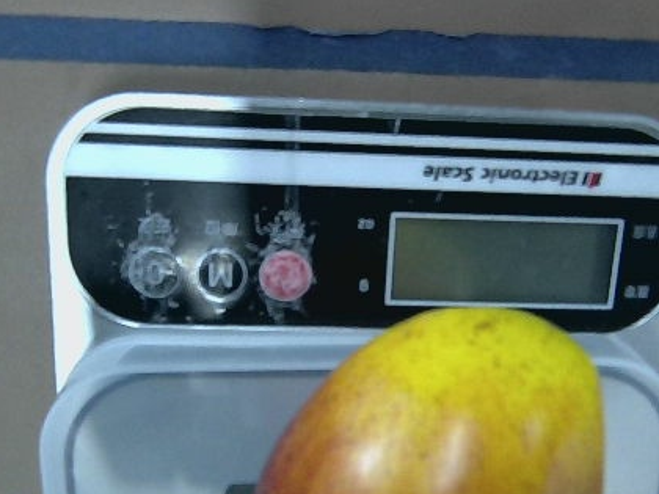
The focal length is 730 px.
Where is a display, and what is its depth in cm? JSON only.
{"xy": [540, 262], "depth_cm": 16.8}
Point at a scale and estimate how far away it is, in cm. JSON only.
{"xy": [240, 239], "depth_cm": 16.1}
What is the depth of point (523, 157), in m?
0.16
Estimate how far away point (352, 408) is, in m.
0.12
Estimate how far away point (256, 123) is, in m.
0.16
